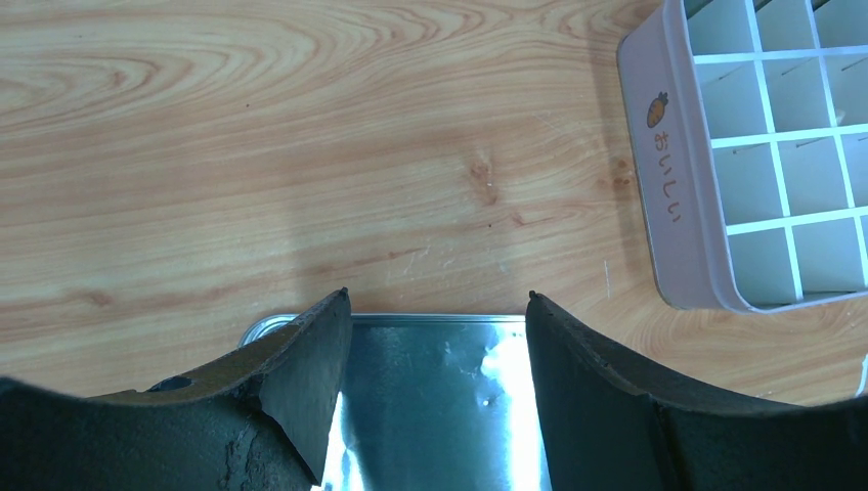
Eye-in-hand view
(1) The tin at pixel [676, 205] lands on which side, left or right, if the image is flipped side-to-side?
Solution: Left
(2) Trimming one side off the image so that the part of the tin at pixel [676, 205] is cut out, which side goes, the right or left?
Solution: Right
